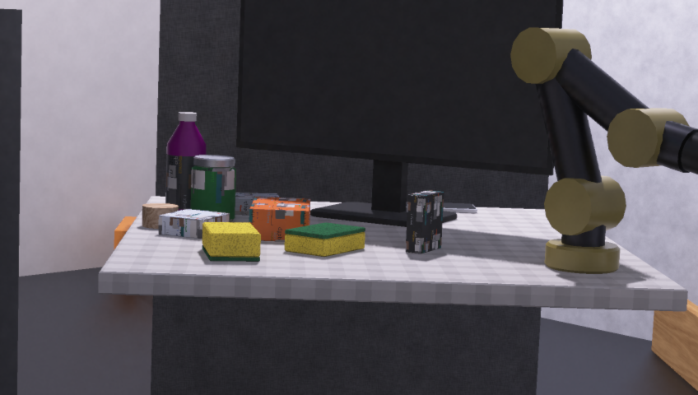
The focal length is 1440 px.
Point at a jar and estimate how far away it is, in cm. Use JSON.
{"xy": [213, 184], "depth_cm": 232.1}
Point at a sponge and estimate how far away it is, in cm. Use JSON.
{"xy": [324, 239], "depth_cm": 204.7}
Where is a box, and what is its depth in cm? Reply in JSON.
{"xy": [188, 222], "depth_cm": 217.5}
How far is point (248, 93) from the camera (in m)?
2.589
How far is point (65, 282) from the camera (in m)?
5.607
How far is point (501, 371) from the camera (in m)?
2.980
